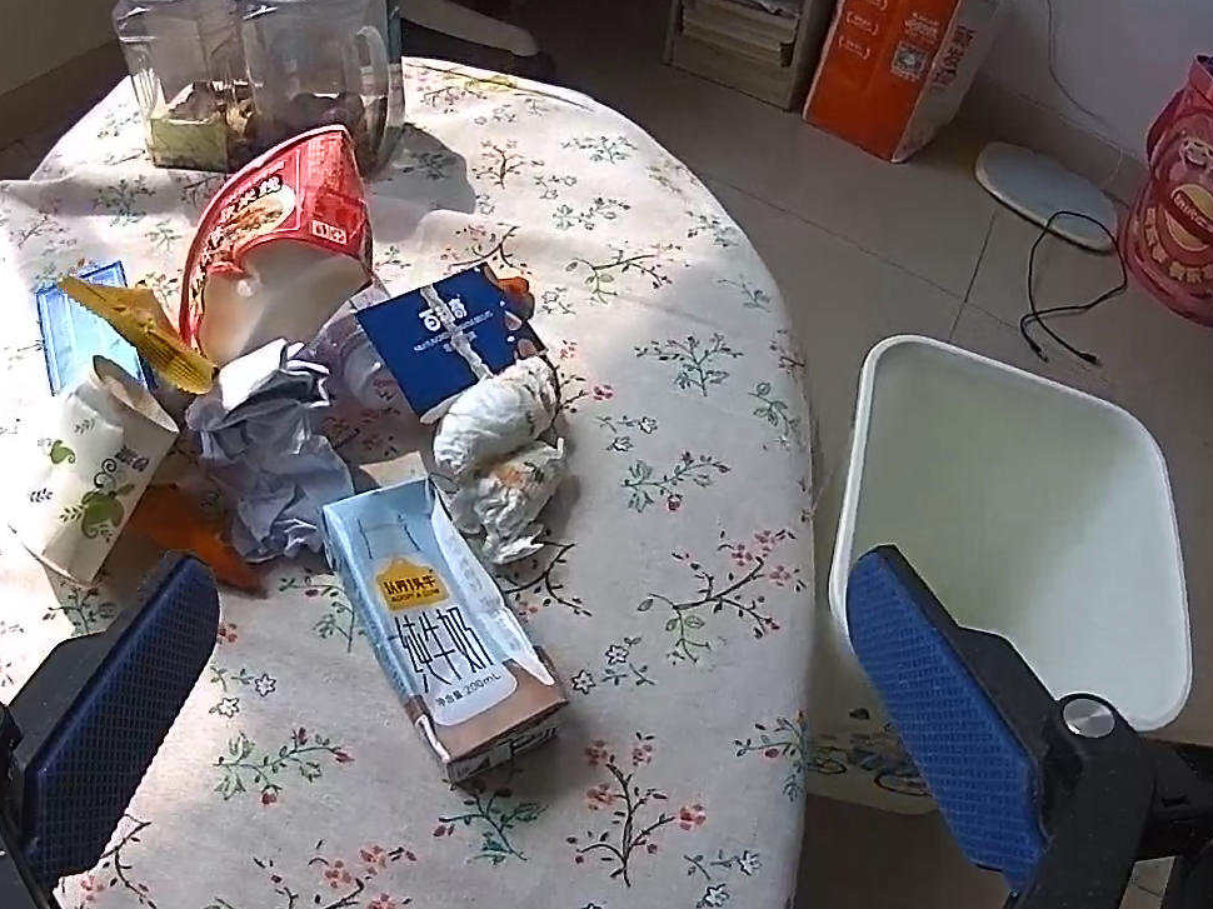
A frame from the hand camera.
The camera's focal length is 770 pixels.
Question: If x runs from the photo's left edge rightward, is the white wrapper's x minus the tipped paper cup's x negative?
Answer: no

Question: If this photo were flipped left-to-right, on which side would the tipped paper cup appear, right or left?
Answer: right

